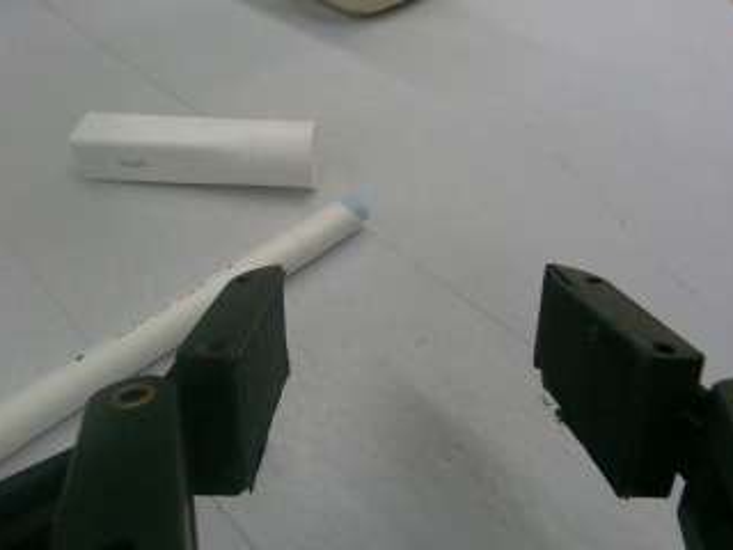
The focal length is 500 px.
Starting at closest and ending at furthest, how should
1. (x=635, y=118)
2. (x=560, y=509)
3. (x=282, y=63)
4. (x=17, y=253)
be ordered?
(x=560, y=509)
(x=17, y=253)
(x=635, y=118)
(x=282, y=63)

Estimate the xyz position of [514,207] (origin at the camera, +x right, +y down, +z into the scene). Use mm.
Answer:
(56, -26, 189)

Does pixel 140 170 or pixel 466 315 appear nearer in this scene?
pixel 466 315

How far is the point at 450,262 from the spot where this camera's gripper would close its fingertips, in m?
0.06

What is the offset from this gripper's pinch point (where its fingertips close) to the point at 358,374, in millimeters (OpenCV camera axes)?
(-11, 23, 32)

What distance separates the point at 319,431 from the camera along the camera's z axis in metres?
0.13

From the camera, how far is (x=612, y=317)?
0.08 metres

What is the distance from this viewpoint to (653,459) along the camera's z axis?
0.234ft

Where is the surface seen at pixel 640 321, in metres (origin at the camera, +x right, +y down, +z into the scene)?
(0.042, 0.007, 0.076)

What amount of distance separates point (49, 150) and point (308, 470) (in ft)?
0.56

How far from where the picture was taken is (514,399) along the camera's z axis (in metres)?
0.14

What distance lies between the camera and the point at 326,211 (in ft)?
0.56

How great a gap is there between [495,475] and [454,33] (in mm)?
234

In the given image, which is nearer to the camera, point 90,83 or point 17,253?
point 17,253

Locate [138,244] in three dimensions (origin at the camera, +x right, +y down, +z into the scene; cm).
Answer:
(-7.9, -1.1, 17.3)

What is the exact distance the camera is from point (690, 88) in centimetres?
24.4

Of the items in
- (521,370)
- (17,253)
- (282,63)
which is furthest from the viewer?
(282,63)

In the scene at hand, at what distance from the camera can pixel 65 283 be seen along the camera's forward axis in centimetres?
16.2

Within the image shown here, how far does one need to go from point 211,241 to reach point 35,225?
6.5 cm

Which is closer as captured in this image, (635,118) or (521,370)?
(521,370)

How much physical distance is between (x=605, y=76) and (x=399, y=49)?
10.5cm

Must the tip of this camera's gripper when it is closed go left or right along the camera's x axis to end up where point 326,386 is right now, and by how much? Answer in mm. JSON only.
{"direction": "left", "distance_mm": 21}

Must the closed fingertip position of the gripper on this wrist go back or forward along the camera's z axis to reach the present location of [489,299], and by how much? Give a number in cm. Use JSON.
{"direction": "forward", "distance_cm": 5.0}

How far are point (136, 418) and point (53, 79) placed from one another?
0.24 meters

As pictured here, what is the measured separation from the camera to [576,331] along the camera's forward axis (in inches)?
3.35

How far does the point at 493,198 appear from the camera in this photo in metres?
0.19

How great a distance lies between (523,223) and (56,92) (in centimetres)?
21.6
